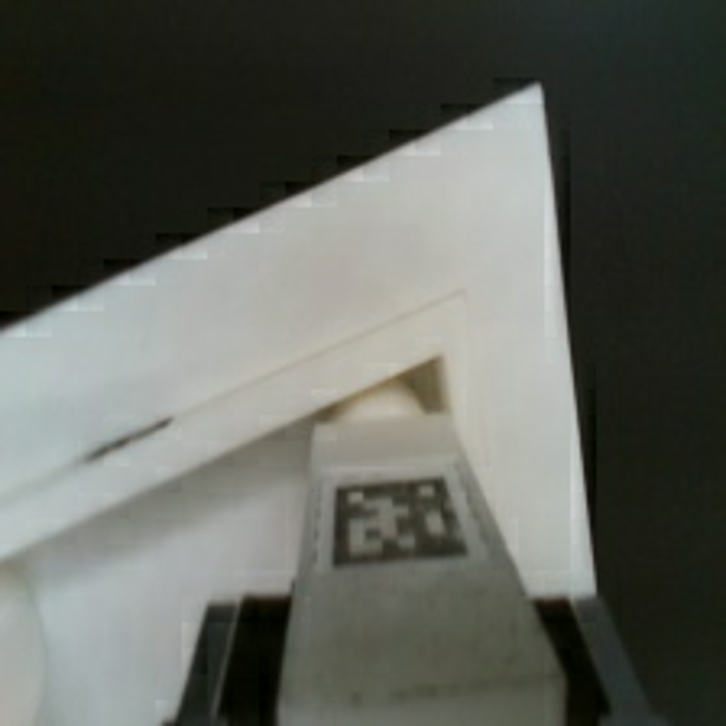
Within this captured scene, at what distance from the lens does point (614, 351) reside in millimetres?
139

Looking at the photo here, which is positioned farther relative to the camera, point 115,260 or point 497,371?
point 115,260

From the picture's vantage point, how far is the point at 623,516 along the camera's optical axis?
14.5 cm

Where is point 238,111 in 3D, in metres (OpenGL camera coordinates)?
(-0.034, 0.037, -0.136)

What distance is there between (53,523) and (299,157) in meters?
0.077

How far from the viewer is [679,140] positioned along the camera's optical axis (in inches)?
5.21

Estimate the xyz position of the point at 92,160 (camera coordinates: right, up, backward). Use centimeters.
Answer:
(-7.4, 3.0, -13.9)

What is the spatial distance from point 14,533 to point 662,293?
6.51 inches

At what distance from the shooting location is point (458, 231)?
11.0 cm

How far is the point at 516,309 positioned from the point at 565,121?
40mm

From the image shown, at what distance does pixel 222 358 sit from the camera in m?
0.114

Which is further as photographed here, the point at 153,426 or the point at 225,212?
the point at 225,212

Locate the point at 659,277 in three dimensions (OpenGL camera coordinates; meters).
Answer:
(0.077, 0.012, -0.136)

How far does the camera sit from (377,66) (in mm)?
133

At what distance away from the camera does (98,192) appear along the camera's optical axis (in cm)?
14.0

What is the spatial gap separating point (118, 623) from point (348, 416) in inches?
3.23

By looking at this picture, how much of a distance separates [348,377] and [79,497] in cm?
6.4

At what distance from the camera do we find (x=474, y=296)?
11.1 centimetres

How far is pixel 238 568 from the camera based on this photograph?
14.5 centimetres

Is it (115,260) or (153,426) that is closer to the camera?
(153,426)
